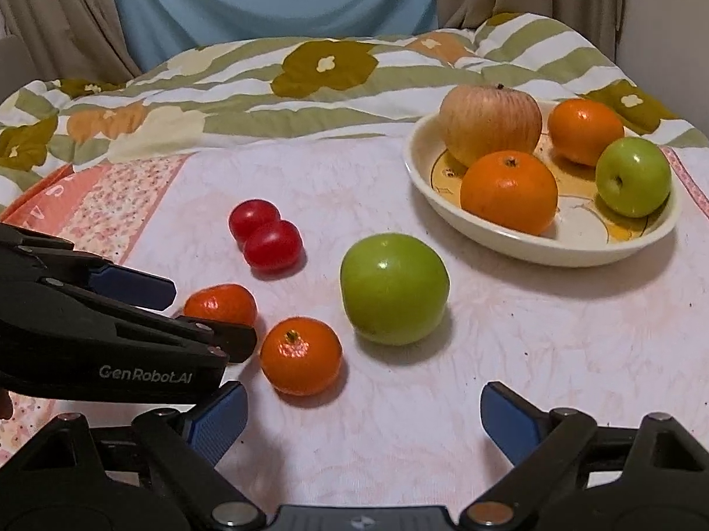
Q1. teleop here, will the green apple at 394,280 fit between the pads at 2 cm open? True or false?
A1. false

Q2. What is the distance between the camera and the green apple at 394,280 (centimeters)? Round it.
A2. 19

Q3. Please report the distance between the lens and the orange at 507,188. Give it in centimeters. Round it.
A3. 22

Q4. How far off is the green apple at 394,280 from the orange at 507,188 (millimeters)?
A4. 89

